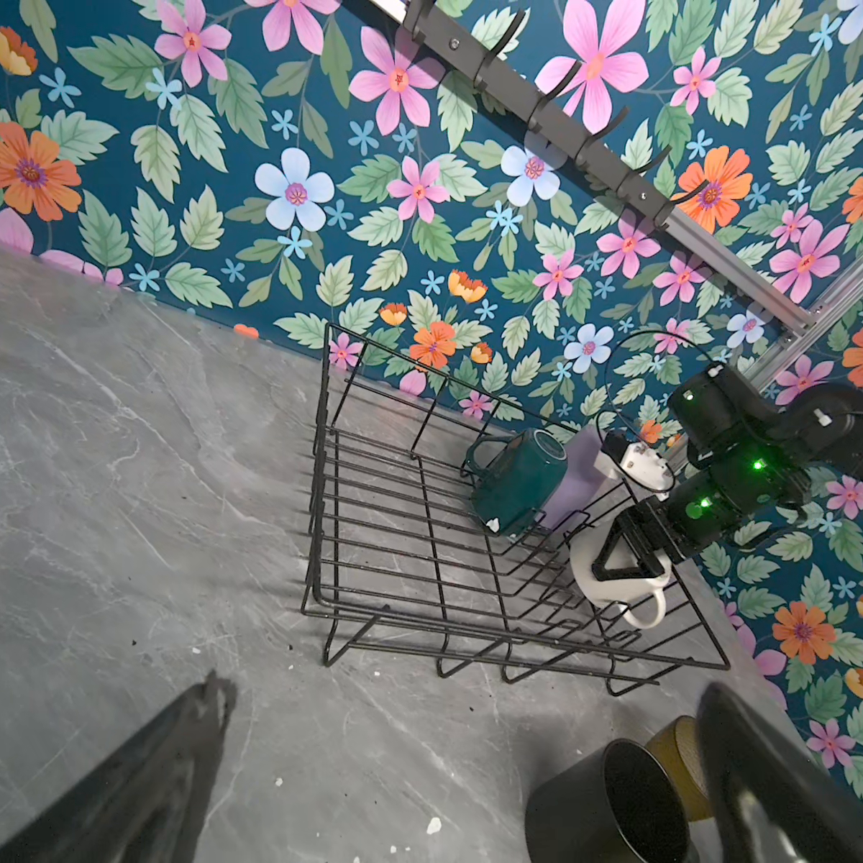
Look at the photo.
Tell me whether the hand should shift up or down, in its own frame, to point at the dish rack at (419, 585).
down
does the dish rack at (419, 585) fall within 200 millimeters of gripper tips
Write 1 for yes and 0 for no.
0
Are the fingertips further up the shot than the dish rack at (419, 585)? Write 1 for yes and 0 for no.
0
